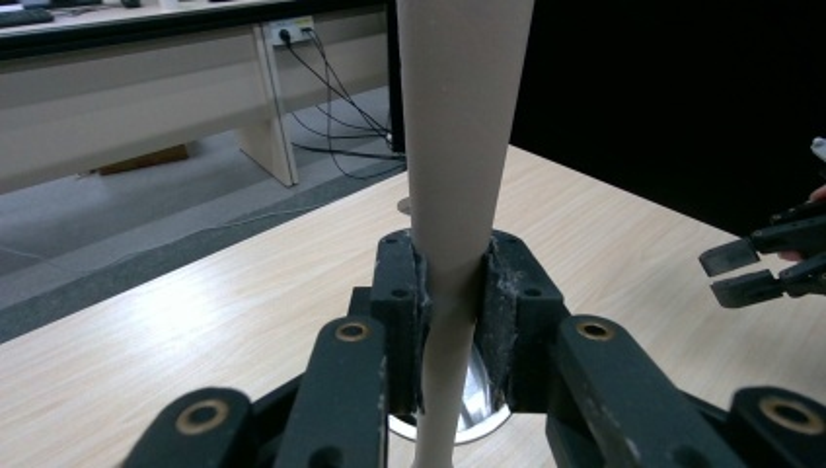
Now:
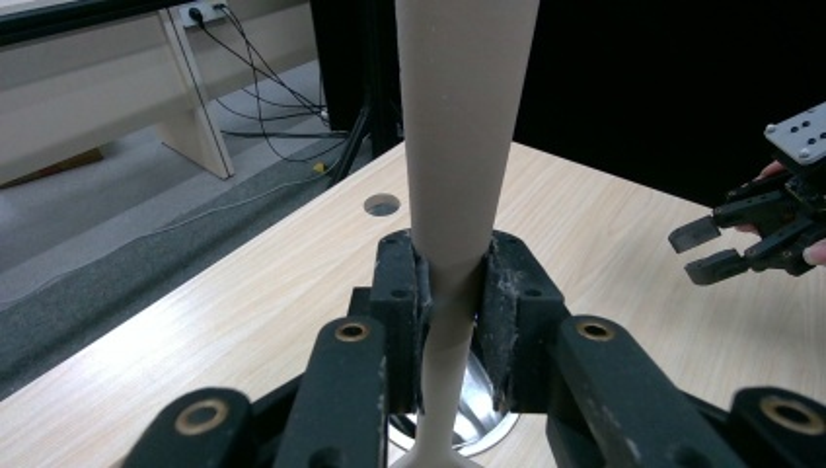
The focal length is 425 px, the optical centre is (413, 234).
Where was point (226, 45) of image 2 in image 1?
[308, 65]
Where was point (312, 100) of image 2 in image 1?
[381, 123]
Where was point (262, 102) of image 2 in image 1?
[332, 120]
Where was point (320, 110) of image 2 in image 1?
[387, 133]
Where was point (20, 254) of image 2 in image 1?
[106, 231]
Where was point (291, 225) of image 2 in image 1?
[326, 213]
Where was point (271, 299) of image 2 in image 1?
[293, 274]
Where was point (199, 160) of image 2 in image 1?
[269, 168]
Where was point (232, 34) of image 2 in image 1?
[314, 55]
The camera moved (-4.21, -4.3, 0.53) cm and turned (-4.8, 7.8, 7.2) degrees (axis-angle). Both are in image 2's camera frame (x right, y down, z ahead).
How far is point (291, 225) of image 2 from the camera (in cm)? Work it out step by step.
In image 1: (326, 213)
Lens distortion: small
With the camera's turn undone = (326, 213) rotated by (4.8, -7.8, -7.2) degrees = (259, 191)
Parallax in y = 191 - 225 = -34 px
Pixels from centre = 191 - 234 = -43 px
Depth = (focal length · move down - pixels from centre · move ahead) / parallax = (425 · (-4.3) - (-43) · 0.53) / (-34) = (-1827.5 - (-22.79)) / (-34) = -1804.71 / (-34) = 53.1 cm
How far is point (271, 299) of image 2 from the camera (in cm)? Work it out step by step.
In image 1: (293, 274)
Lens distortion: small
With the camera's turn undone = (293, 274) rotated by (4.8, -7.8, -7.2) degrees = (233, 258)
Parallax in y = 258 - 299 = -41 px
Pixels from centre = 258 - 234 = 24 px
Depth = (focal length · move down - pixels from centre · move ahead) / parallax = (425 · (-4.3) - 24 · 0.53) / (-41) = (-1827.5 - 12.72) / (-41) = -1840.22 / (-41) = 44.9 cm
